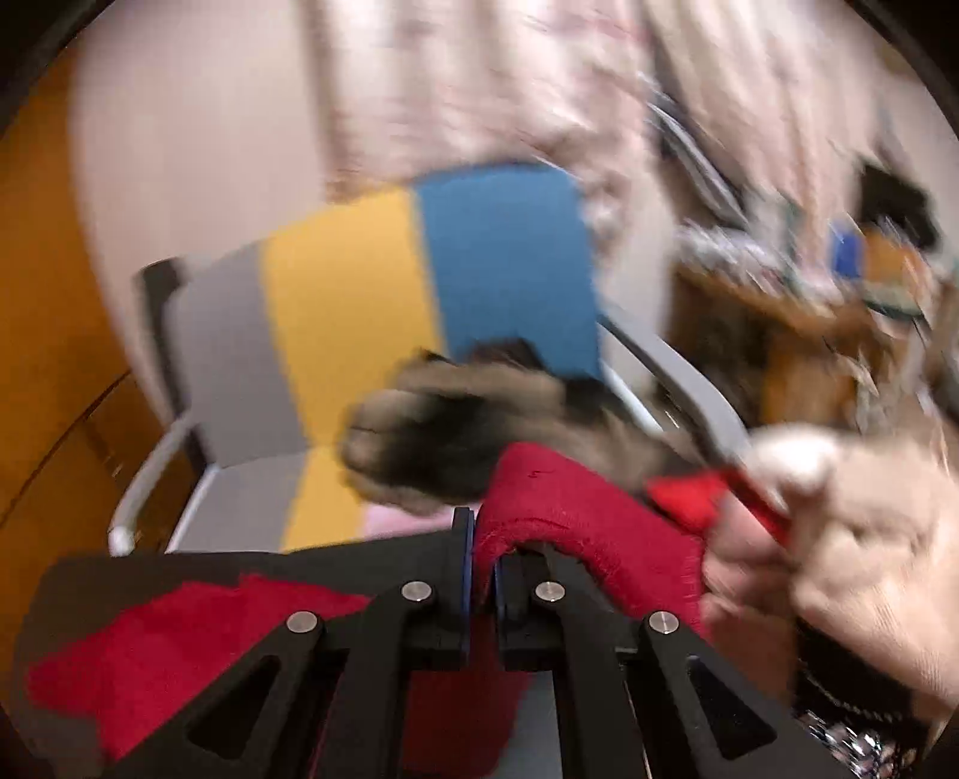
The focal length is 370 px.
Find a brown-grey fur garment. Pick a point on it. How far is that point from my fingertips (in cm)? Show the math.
Where the fingertips would meet: pixel (482, 519), depth ≈ 12.9 cm
Brown-grey fur garment: pixel (424, 444), depth ≈ 57.9 cm
Ahead = object depth - fingertip depth = 57.9 - 12.9 = 45.0 cm
Right of the fingertips ≈ -8.7 cm
Down from the fingertips ≈ 0.7 cm
Straight-line distance = √(ahead² + right² + down²) = √(45.0² + (-8.7)² + 0.7²) = 45.8 cm
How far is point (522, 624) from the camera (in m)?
0.074
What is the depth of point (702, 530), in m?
0.300
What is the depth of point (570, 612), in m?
0.072
